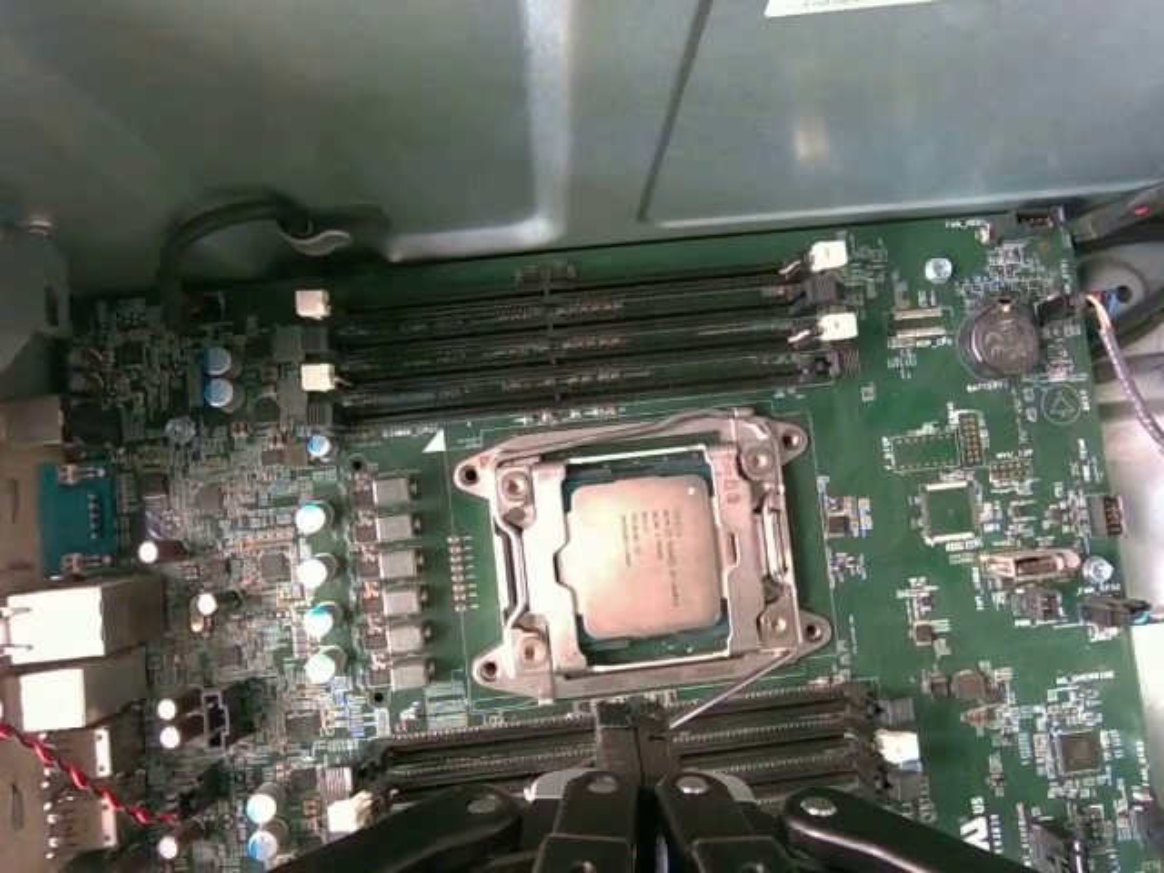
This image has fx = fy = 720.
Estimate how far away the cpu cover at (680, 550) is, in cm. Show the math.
True span ~ 8.3 cm
Endpoints: (497, 570), (788, 539)
Apparent span = sqrt((788 - 497)**2 + (570 - 539)**2) = 293 px
Distance from the camera = focal length * true span / apparent span = 720 * 8.3 / 293 = 20.4 cm
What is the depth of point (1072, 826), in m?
0.208
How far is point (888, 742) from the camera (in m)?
0.190
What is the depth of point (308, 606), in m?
0.204
